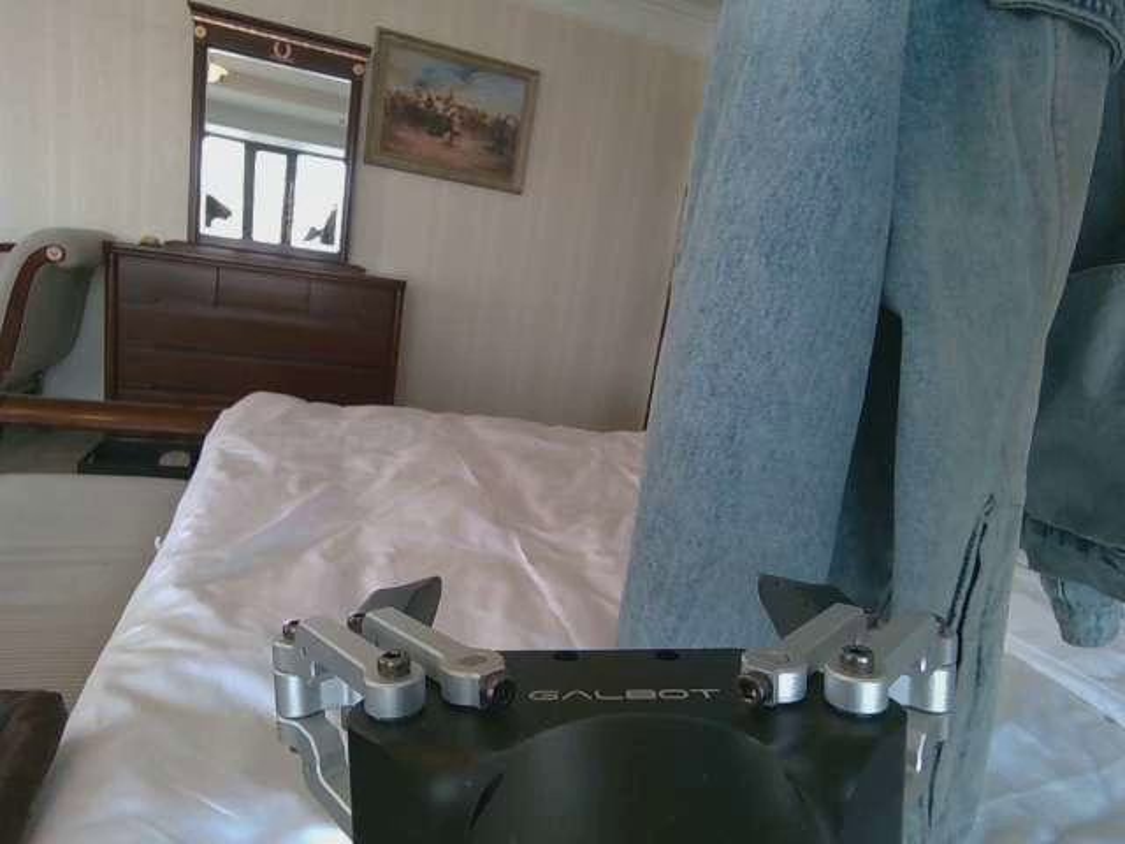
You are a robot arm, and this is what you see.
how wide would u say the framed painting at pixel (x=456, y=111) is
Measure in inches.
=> 31.3 in, roughly.
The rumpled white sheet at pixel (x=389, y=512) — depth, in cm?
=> I'd estimate 105.9 cm.
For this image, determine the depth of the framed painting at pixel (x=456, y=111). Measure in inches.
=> Depth: 132.0 in.
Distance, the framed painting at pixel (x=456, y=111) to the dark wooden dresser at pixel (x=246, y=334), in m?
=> 1.472 m or so.
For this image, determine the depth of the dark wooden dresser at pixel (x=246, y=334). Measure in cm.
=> It's about 293.0 cm away.
